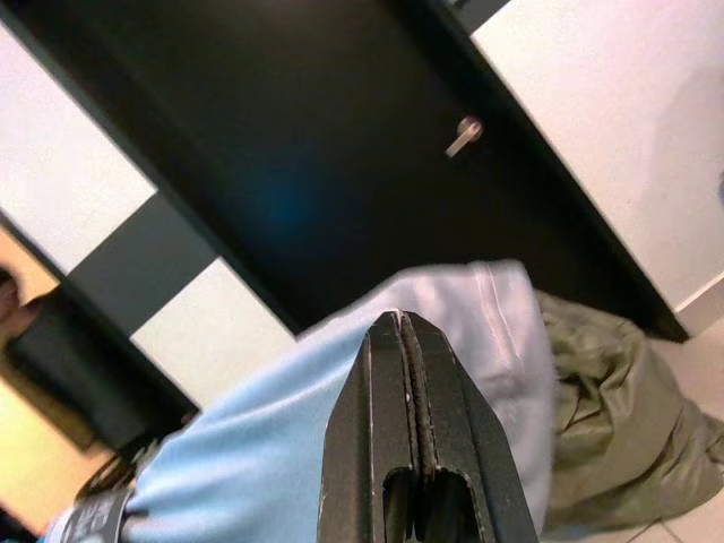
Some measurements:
> In the actual world, point x=261, y=440 is how far from point x=619, y=344? Tell me briefly.
Close to 97.2 centimeters.
> How far away from the viewer does point x=472, y=385 sit? Tell me briefly.
About 8.1 centimeters from the camera.
> what depth is point x=394, y=507 at
Answer in a sentence.
The camera is 6.5 centimeters from point x=394, y=507.
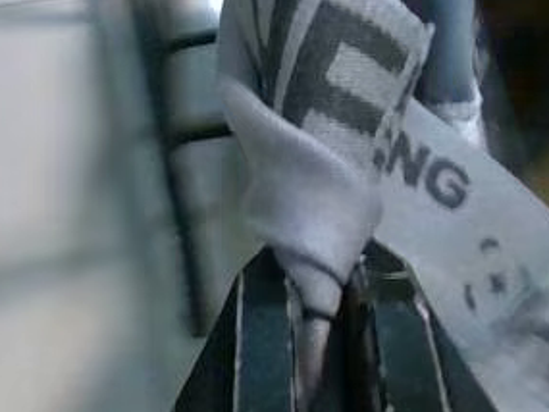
> In the actual world, point x=345, y=149 is how far from point x=328, y=101? Tell me briefly.
Close to 0.6 centimeters.
> How far away from the viewer does point x=328, y=101 sit? Tell me briefly.
About 8.7 centimeters from the camera.
> what depth is point x=0, y=391 at
Answer in a sentence.
The camera is 79.9 centimeters from point x=0, y=391.
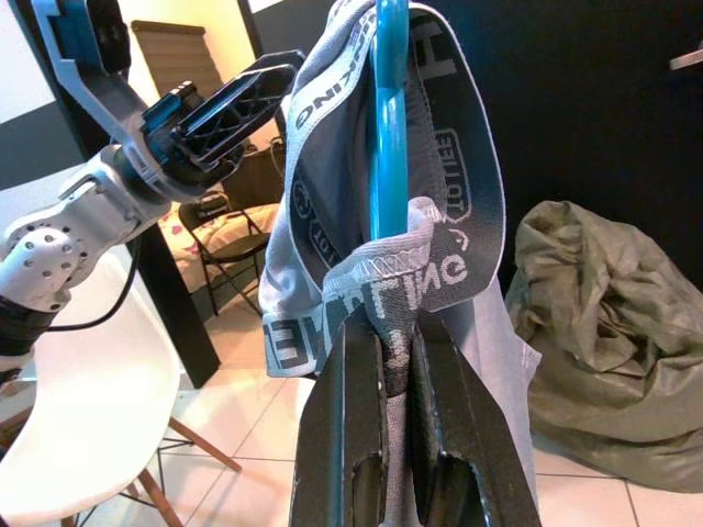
> In the actual world, point x=121, y=217 is how far from point x=321, y=100? Tell me briefly.
Close to 21.1 centimeters.
> How far away from the viewer does point x=415, y=434 sit? Tell me briefly.
About 7.4 centimeters from the camera.
> what depth is point x=423, y=507 at
Answer in a sentence.
The camera is 7.1 centimeters from point x=423, y=507.
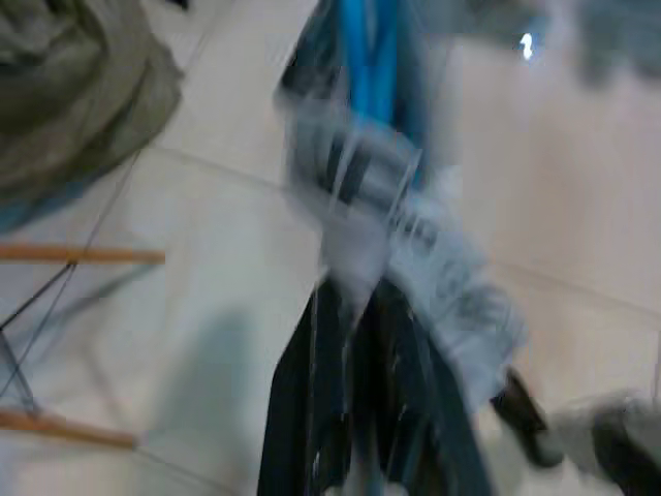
> In the actual world, point x=71, y=225 is how far from point x=343, y=338? Tell me briefly.
Close to 98.8 centimeters.
> How far away from the viewer does point x=90, y=222 sit? Tell me briefly.
About 89.4 centimeters from the camera.
> what depth is point x=71, y=225 at
Answer in a sentence.
The camera is 89.0 centimeters from point x=71, y=225.
